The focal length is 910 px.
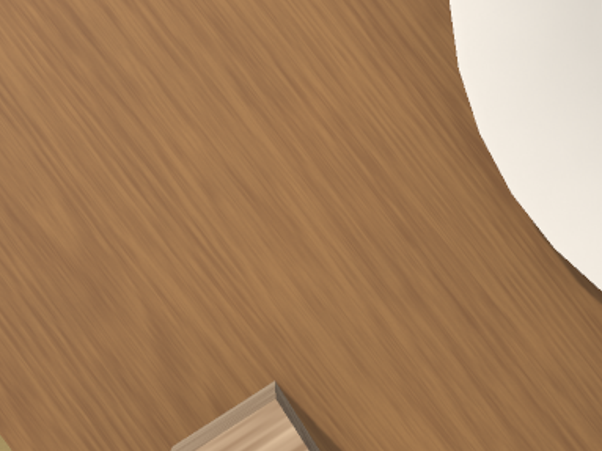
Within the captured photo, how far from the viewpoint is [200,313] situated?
0.259 meters

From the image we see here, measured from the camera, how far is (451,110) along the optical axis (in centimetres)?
26.4

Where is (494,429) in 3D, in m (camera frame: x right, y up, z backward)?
(0.054, -0.058, -0.260)

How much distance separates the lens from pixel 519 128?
250mm

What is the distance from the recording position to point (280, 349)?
0.850 feet

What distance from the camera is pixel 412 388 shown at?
0.260 m

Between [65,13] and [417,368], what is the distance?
144mm

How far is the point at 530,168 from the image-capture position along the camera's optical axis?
0.816 feet

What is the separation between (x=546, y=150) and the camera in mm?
250

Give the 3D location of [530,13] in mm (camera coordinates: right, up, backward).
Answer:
(63, 58, -254)

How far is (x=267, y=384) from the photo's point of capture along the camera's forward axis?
0.259 metres

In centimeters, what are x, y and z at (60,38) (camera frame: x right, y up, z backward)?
(-7.0, 5.4, -26.1)

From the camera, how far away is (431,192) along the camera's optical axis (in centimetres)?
26.2
